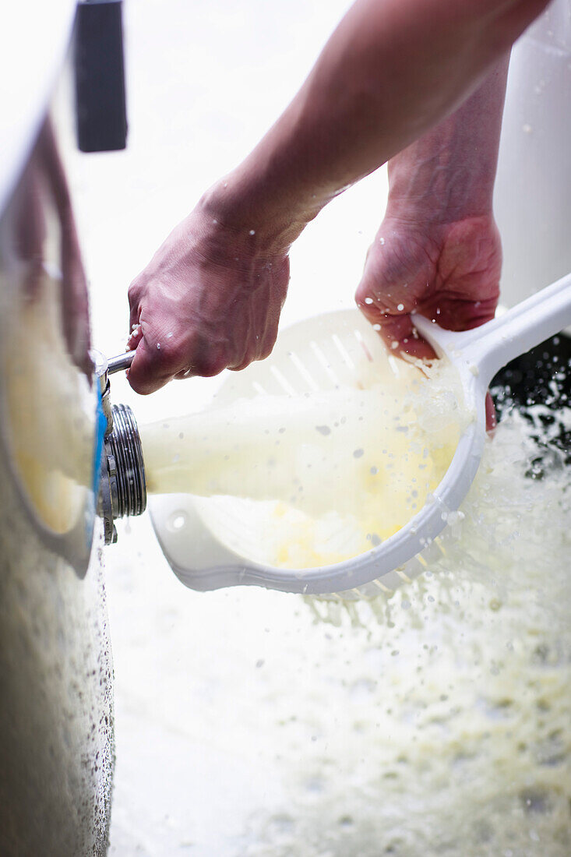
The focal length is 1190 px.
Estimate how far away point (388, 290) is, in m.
0.829
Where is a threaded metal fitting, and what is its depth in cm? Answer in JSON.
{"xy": [121, 471], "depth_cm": 65.6}
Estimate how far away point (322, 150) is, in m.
0.612
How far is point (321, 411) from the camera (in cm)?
75.1
